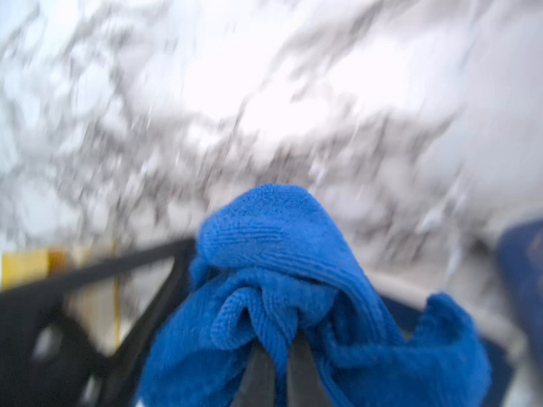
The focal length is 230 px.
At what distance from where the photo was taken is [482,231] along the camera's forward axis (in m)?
0.076

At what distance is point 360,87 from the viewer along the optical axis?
3.60 inches

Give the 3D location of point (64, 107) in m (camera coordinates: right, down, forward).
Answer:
(-0.158, -0.068, 0.175)

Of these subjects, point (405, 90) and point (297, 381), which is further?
point (405, 90)

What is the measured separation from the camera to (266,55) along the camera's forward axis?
0.356 ft

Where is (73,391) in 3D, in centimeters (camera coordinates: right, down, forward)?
(-6.7, 5.9, 7.8)

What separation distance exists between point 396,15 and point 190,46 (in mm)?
102

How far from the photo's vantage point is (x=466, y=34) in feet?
0.256

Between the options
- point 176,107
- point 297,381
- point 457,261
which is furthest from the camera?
point 176,107

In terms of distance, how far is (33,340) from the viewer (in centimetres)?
7.5

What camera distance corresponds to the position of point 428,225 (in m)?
0.082

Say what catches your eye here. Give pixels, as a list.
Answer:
- bunched blue cloth [274, 229]

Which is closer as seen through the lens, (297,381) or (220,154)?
(297,381)

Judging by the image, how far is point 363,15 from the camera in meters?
0.092

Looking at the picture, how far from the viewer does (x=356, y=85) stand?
0.092 m

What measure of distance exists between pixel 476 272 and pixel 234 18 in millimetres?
146

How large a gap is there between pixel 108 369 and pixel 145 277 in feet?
0.185
